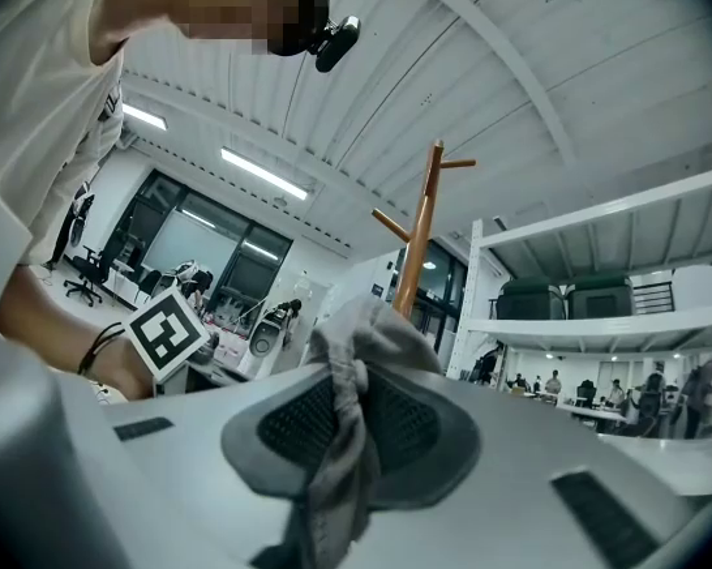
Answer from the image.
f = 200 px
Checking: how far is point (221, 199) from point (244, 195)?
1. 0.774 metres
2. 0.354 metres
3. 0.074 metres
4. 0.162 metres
1
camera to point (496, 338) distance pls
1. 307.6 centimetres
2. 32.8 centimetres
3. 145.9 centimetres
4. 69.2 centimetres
4
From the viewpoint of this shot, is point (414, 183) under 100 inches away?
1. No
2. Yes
2
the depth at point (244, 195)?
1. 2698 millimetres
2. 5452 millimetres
1
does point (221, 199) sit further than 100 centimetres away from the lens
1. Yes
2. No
1
